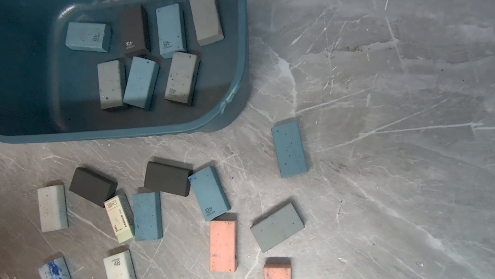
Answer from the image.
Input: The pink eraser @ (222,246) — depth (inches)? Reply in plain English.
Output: The depth of the pink eraser @ (222,246) is 8.5 inches.
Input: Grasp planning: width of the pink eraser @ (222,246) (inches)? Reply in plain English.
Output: The pink eraser @ (222,246) measures 1.0 inches across.
